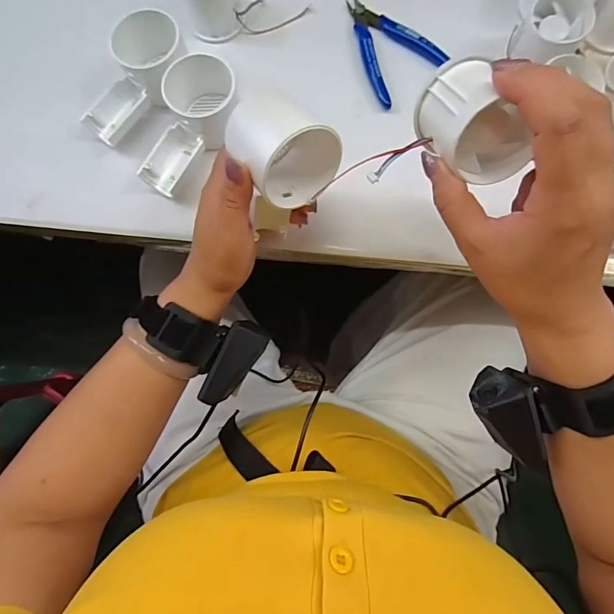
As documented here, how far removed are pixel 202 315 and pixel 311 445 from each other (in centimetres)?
14.3

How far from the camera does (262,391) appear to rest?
479 mm

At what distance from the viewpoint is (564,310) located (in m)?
0.211

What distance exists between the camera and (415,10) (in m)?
0.376

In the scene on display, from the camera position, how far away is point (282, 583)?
0.665ft

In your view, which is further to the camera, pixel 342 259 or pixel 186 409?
pixel 186 409

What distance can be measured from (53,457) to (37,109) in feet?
1.033

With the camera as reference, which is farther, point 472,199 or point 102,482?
point 102,482

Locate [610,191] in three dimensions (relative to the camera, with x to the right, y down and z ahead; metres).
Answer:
(0.147, -0.056, 0.190)

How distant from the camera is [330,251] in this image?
1.183 ft

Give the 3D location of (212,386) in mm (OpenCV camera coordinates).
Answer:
(-75, 62, 322)

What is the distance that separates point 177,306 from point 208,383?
66 millimetres

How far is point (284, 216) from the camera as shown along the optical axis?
1.031 ft

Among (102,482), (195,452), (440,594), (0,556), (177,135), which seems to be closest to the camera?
(440,594)

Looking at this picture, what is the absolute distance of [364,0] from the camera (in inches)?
14.88

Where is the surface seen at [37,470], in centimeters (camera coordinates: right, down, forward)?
(-18.2, 10.9, 28.0)

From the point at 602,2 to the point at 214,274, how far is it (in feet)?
1.381

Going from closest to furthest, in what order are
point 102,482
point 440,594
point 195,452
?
point 440,594, point 102,482, point 195,452

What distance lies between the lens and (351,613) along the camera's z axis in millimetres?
194

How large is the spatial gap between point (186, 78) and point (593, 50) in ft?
1.263

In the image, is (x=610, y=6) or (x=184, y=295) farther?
(x=610, y=6)

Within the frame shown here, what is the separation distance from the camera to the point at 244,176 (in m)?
0.241

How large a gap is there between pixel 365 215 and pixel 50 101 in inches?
12.60
